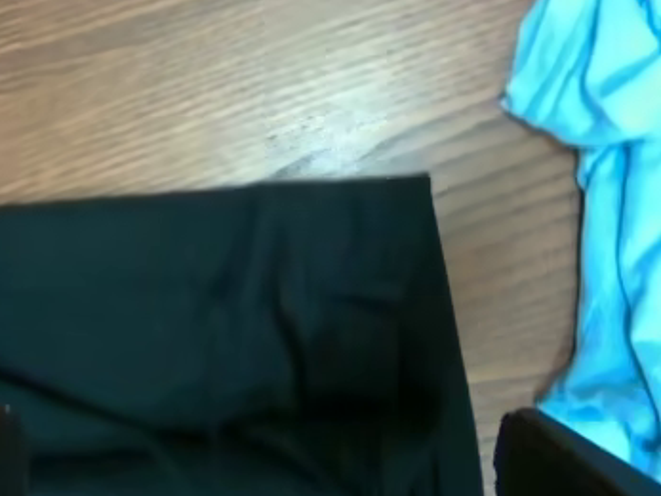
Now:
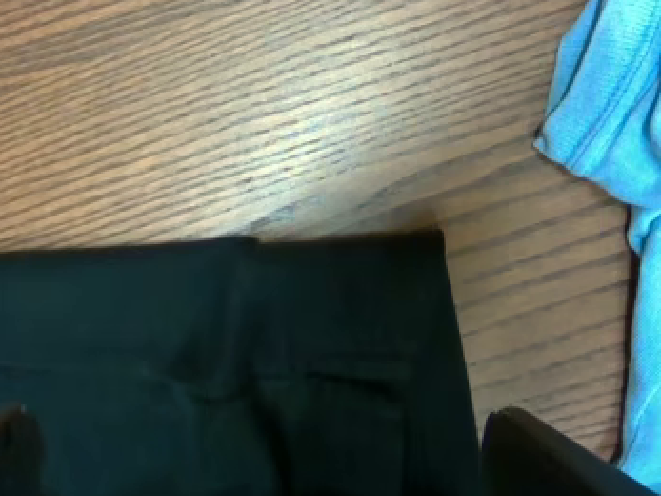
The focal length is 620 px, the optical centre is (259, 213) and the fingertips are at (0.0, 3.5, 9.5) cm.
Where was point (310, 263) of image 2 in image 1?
[320, 204]
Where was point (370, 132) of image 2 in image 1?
[371, 97]
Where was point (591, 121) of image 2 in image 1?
[542, 82]
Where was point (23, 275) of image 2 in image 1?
[82, 220]
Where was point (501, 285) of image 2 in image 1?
[478, 218]
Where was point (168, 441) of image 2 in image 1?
[204, 353]
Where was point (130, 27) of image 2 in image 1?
[178, 17]
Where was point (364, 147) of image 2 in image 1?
[367, 109]
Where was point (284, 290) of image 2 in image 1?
[300, 227]
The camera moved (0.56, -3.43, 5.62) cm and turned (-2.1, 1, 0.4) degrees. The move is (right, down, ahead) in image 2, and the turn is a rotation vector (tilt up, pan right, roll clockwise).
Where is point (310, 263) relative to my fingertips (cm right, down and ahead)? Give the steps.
Match in image 1: (320, 204)
Lens distortion: small
Without the rotation = (320, 204) rotated by (2.1, -1, -0.4) degrees = (309, 181)
Shift in y = 181 − 263 = -82 px
Pixels from centre = 181 − 213 = -32 px
Depth = (focal length × move down − pixels from centre × move ahead) / shift = (620 × (-3.43) − (-32) × 5.62) / (-82) = (-2126.6 − (-179.84)) / (-82) = -1946.76 / (-82) = 23.7 cm
Right of the camera = (x − centre x) × depth / focal length = (310 − 259) × 23.7 / 620 = 1.9 cm
Down from the camera = (y − centre y) × depth / focal length = (263 − 213) × 23.7 / 620 = 1.9 cm
From the fingertips = (right, down, depth) − fingertips = (1.9, 1.9, 23.7) − (0.0, 3.5, 9.5) = (1.9, -1.6, 14.2) cm
If I closed now, would that point be between the fingertips? no
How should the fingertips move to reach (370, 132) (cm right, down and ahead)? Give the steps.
Match in image 1: (371, 97)
Lens distortion: small
Without the rotation = (371, 97) rotated by (2.1, -1, -0.4) degrees = (360, 73)
Shift in y = 73 − 132 = -59 px
Pixels from centre = 73 − 213 = -140 px
Depth = (focal length × move down − pixels from centre × move ahead) / shift = (620 × (-3.43) − (-140) × 5.62) / (-59) = (-2126.6 − (-786.8)) / (-59) = -1339.8 / (-59) = 22.7 cm
Right of the camera = (x − centre x) × depth / focal length = (370 − 259) × 22.7 / 620 = 4.1 cm
Down from the camera = (y − centre y) × depth / focal length = (132 − 213) × 22.7 / 620 = -3.0 cm
From the fingertips = (right, down, depth) − fingertips = (4.1, -3.0, 22.7) − (0.0, 3.5, 9.5) = (4.1, -6.5, 13.2) cm
If I closed now, would that point be between the fingertips? no
